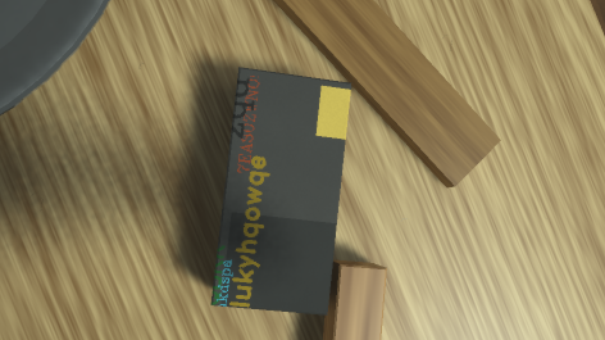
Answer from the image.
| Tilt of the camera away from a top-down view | 8° |
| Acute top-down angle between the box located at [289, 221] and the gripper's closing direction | 85° |
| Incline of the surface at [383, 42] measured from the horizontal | 0° |
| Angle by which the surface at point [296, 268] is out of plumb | 90° |
